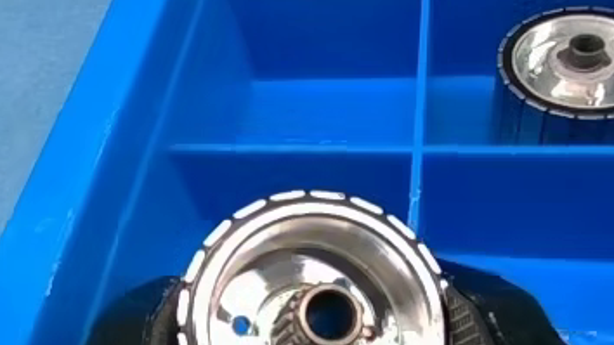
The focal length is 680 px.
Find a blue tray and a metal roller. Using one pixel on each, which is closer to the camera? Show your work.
Blue tray: at (238, 80), depth ≈ 18.9 cm
Metal roller: at (311, 300), depth ≈ 9.3 cm
Comparison: 9.3 < 18.9
Answer: metal roller
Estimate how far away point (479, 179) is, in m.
0.13
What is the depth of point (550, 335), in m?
0.08
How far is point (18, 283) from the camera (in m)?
0.10
